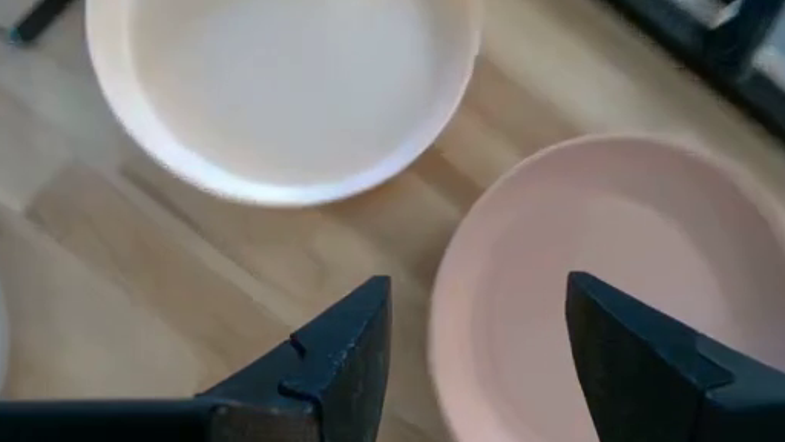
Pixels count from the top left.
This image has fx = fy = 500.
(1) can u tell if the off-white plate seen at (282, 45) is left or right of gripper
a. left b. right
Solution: a
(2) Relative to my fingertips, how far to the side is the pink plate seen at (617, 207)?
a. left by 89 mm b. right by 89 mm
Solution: b
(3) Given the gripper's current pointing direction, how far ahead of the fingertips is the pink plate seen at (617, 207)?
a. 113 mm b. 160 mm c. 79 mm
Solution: b
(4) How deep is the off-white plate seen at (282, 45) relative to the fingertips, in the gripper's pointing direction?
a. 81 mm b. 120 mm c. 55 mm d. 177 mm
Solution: d
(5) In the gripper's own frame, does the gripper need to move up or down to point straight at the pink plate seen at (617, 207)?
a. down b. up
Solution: a
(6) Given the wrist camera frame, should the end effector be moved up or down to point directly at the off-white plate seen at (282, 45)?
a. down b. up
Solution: b
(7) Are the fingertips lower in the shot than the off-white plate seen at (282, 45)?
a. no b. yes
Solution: b
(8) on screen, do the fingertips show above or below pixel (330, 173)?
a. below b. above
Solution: a
